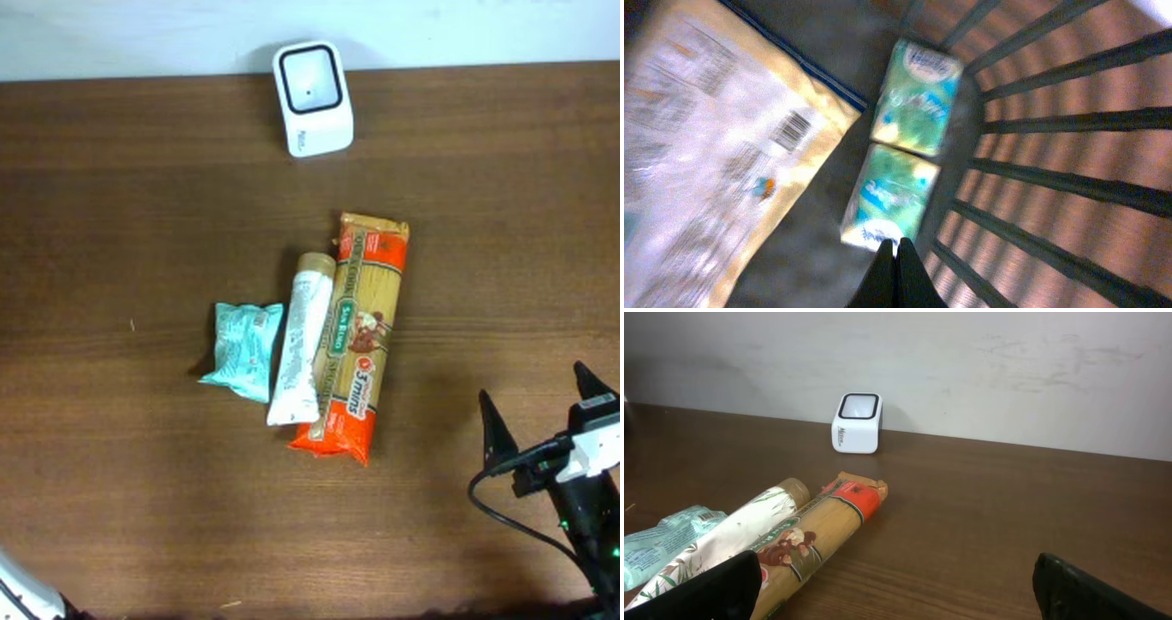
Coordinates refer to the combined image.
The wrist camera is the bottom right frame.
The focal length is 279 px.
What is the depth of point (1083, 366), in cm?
52.9
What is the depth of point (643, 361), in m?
0.80
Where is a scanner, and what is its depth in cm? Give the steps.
Location: (857, 422)
Edge pixels: (833, 421), (881, 425)
Size in the image = √((881 - 833)² + (425 - 421)²) = 48 px
Actual size ≈ 9.6 cm
Distance from the camera = focal length · actual size / size in the image = 279 · 9.6 / 48 = 55.8 cm
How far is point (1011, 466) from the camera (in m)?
0.54
